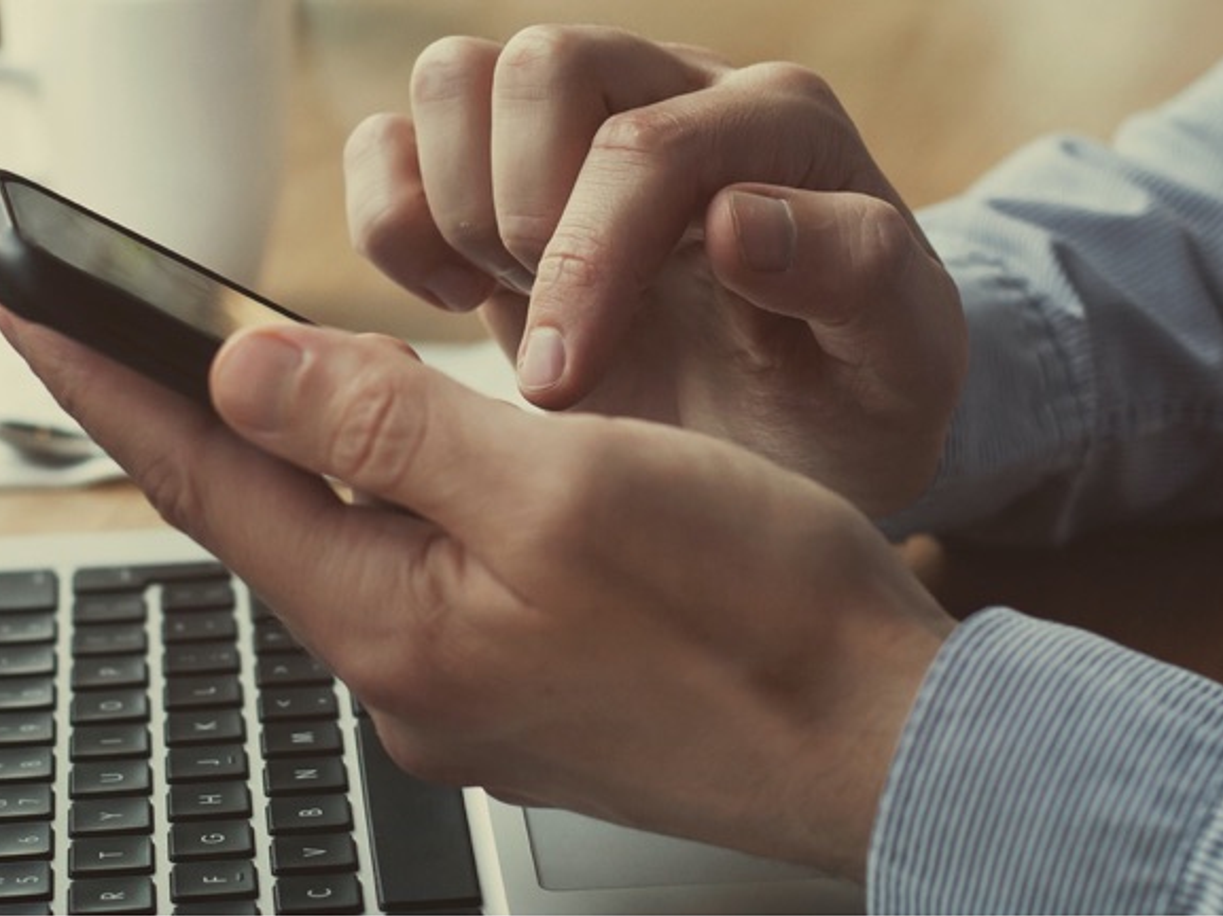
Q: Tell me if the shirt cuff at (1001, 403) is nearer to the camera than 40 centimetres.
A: No.
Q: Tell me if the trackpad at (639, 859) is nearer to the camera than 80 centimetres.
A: Yes.
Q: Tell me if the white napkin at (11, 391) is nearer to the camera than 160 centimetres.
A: Yes.
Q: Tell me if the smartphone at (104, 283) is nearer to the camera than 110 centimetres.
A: Yes.
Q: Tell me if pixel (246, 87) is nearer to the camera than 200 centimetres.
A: Yes.
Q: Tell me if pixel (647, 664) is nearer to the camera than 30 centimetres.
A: No.
